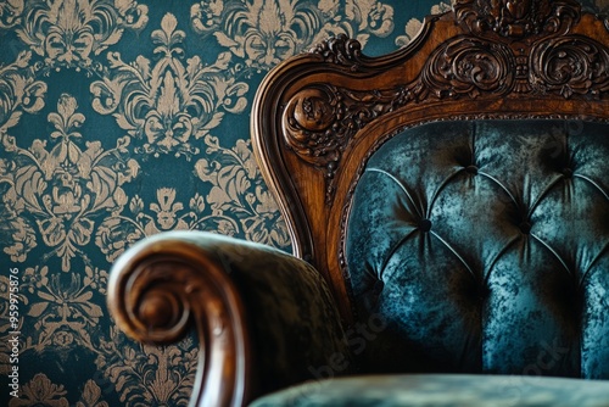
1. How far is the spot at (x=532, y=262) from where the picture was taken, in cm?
about 169.2 cm
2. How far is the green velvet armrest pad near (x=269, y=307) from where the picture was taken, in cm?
about 132.7 cm
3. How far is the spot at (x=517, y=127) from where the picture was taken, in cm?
about 176.4 cm
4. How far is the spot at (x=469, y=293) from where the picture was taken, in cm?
about 169.8 cm
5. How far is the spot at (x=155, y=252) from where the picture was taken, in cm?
about 126.6 cm
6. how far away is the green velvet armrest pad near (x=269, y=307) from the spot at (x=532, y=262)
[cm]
about 54.1 cm
